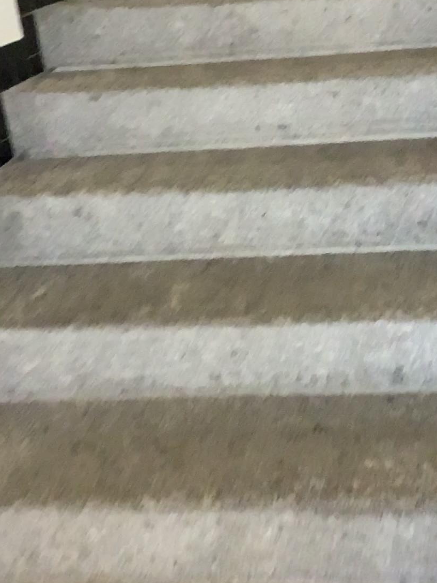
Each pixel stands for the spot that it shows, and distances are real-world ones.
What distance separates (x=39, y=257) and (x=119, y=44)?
2.33 feet

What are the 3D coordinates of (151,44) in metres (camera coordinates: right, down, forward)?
(-0.17, -0.64, 2.19)

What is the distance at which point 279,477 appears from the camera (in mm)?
1289

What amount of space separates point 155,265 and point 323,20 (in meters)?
0.86

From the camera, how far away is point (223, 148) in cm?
193

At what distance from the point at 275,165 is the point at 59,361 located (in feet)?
1.98

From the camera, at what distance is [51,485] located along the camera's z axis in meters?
1.34

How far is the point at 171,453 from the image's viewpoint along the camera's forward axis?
54.1 inches

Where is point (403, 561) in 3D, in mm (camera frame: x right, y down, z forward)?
(279, 407, 1282)

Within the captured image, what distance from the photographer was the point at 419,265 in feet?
5.16

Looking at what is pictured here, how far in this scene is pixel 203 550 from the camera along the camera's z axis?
1339 millimetres

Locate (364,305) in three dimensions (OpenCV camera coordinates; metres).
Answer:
(0.26, 0.02, 1.50)

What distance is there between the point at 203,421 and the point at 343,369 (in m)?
0.26

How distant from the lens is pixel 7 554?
4.56 feet

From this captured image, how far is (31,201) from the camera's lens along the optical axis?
1.78m

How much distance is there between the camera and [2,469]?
4.52 feet
